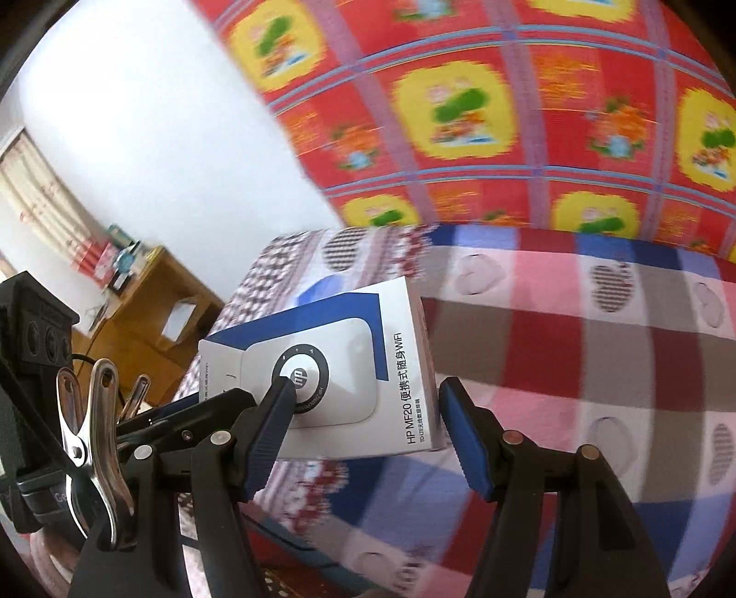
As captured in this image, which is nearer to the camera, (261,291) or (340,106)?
(340,106)

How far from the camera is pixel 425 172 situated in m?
0.300

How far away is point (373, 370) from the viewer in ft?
0.350

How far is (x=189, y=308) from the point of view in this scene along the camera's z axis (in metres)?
1.284

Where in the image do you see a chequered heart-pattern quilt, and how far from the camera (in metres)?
(575,350), 0.198 metres

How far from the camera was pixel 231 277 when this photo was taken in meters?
0.912

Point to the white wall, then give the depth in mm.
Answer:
(161, 138), 397 mm

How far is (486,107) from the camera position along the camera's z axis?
0.656ft

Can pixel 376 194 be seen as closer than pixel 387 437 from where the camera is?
No

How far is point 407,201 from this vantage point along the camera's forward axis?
1.155ft

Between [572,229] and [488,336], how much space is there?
0.581 ft

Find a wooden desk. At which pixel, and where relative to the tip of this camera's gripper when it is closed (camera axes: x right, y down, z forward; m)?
[152,313], offset (-1.212, -0.009, 1.138)

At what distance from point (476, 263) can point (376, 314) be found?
0.744ft

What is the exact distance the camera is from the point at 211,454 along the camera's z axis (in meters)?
0.061

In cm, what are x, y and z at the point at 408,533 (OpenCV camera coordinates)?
(3.3, 17.8, 17.1)

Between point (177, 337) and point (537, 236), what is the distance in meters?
1.518

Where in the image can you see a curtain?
[42,203]

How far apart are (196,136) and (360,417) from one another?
0.537m

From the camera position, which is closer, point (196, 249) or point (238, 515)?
point (238, 515)

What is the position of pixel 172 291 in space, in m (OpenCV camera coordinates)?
(-1.113, -0.098, 1.344)

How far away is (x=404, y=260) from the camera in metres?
0.350
